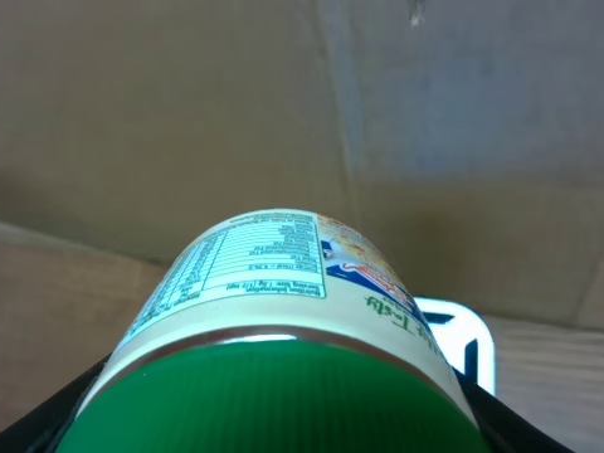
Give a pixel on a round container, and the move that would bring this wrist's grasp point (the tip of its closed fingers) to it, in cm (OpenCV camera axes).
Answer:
[285,320], offset (0.2, -2.0, -3.1)

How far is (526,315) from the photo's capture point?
11.93 inches

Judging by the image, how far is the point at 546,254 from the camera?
255 millimetres

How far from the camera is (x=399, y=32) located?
0.185 meters

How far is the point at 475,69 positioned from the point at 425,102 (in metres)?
0.027

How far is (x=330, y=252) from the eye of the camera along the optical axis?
8.9 cm

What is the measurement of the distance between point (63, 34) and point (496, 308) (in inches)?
13.77

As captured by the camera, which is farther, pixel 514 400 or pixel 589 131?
pixel 514 400

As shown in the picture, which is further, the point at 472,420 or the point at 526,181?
the point at 526,181

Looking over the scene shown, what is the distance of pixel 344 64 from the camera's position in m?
0.204

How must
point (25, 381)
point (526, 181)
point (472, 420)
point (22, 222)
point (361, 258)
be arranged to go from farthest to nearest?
1. point (22, 222)
2. point (25, 381)
3. point (526, 181)
4. point (361, 258)
5. point (472, 420)

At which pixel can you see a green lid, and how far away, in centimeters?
[273, 397], 5.5 centimeters

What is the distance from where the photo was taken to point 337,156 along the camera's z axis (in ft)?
0.818

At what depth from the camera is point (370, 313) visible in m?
0.071

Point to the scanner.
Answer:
(471, 346)

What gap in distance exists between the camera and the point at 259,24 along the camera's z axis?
0.663 feet

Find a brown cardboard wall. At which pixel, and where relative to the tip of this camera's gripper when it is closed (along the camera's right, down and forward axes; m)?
(171, 113), offset (-0.082, -0.109, 0.172)

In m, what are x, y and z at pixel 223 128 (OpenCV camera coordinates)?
(-0.051, -0.063, 0.262)

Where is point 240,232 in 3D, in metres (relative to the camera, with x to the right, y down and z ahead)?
(-0.015, 0.001, 0.097)

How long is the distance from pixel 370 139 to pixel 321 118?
0.098 ft
